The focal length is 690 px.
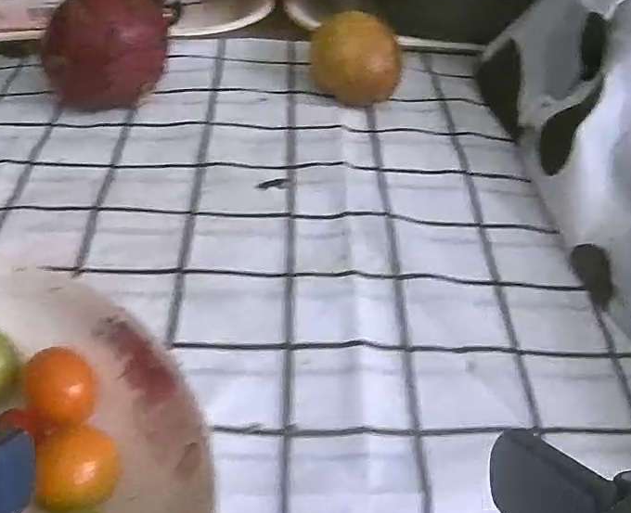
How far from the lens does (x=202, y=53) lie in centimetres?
44.4

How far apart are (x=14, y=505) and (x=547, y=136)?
12.33 inches

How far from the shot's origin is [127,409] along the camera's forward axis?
0.224 metres

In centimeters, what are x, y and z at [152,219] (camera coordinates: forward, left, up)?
(32.1, 7.7, 1.8)

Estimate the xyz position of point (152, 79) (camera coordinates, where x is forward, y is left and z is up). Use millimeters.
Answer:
(383, 93, 102)

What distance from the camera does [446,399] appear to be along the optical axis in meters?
0.253

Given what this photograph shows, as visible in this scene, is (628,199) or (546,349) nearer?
(546,349)

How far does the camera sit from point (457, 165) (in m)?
0.365

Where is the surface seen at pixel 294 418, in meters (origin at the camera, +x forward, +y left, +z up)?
(0.244, 0.007, -0.058)

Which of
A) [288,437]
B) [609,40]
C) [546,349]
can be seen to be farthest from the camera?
[609,40]

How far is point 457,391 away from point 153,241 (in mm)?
151

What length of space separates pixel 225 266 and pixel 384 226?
78 millimetres

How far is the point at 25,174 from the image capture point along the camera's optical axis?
0.344m

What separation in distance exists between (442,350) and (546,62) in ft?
0.695

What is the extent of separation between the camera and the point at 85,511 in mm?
184

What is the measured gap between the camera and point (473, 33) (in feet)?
1.423

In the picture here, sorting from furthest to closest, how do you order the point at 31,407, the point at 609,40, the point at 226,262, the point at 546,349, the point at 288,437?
the point at 609,40 → the point at 226,262 → the point at 546,349 → the point at 288,437 → the point at 31,407

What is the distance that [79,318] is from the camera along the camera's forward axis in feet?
0.791

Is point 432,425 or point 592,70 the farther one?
point 592,70

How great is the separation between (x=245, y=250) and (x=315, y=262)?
0.106 ft

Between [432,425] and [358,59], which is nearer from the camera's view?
[432,425]

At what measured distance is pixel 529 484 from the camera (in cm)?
11.2

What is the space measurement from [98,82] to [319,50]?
0.418 ft
